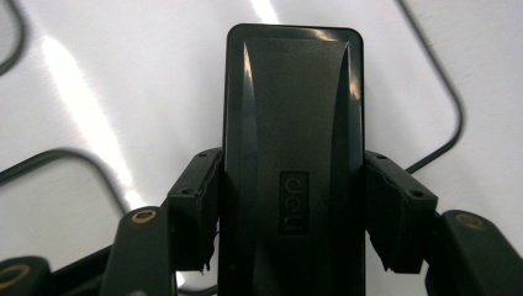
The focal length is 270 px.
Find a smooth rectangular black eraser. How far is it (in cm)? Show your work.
Location: (294, 123)
Endpoints: (225, 160), (362, 160)
Size in the image = 362 - 225 = 137 px
True size: about 4.0 cm
Depth = focal length * true size / size in the image = 270 * 4.0 / 137 = 7.9 cm
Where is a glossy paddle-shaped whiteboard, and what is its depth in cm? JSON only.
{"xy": [74, 93], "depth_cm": 11.3}
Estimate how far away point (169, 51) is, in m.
0.12
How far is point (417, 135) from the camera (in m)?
0.13
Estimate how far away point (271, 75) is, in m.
0.08
